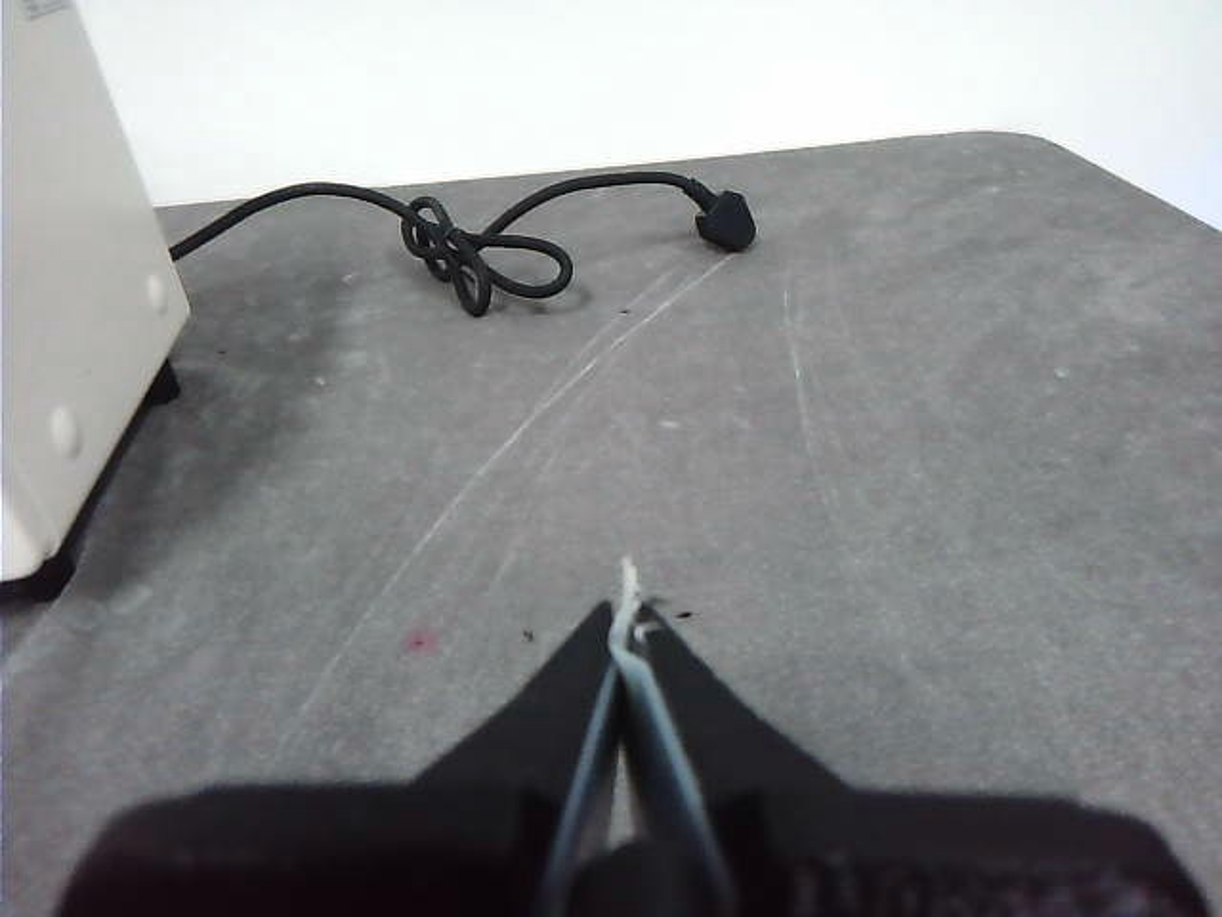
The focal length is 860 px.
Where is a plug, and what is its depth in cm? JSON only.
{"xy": [724, 218], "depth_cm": 52.8}
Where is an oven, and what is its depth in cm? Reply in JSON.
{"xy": [67, 287], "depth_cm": 31.5}
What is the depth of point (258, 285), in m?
0.54
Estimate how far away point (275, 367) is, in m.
0.45
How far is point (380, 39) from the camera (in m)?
0.63
